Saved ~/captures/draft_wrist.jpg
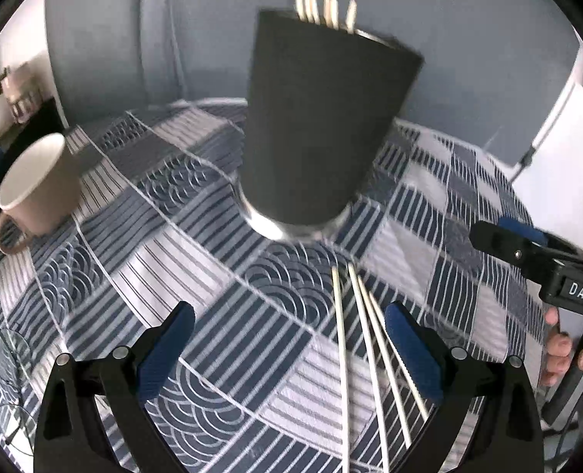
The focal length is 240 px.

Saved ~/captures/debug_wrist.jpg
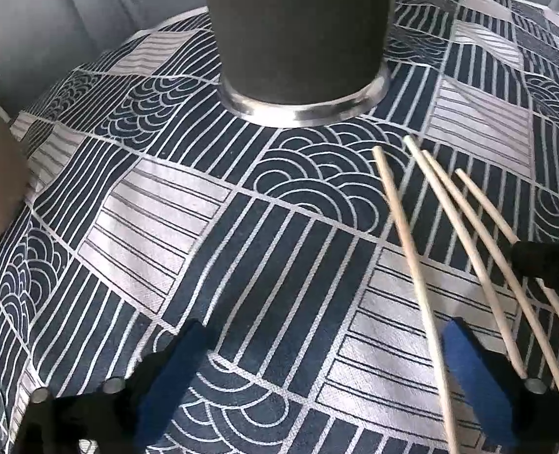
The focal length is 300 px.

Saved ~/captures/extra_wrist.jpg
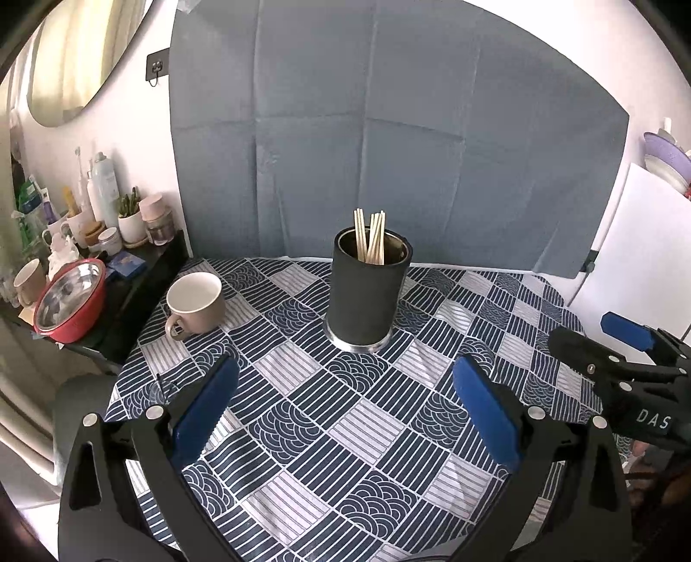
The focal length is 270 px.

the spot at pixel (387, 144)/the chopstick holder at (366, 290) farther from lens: spot at pixel (387, 144)
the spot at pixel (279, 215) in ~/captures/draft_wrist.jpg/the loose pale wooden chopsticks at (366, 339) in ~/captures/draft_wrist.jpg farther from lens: spot at pixel (279, 215) in ~/captures/draft_wrist.jpg
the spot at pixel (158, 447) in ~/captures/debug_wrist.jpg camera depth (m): 0.097
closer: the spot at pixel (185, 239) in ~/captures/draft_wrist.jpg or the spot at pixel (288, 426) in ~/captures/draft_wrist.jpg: spot at pixel (288, 426) in ~/captures/draft_wrist.jpg
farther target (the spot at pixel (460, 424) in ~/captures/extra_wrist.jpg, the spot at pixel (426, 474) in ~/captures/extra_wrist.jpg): spot at pixel (460, 424) in ~/captures/extra_wrist.jpg
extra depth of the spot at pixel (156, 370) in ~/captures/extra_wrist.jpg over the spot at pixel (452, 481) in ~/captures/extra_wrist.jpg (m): 0.079
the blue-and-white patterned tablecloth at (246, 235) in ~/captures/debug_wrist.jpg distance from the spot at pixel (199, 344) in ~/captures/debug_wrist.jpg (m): 0.054
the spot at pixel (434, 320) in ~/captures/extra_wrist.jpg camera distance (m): 0.484
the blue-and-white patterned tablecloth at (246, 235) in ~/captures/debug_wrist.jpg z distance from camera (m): 0.138
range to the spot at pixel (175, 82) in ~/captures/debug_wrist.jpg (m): 0.210
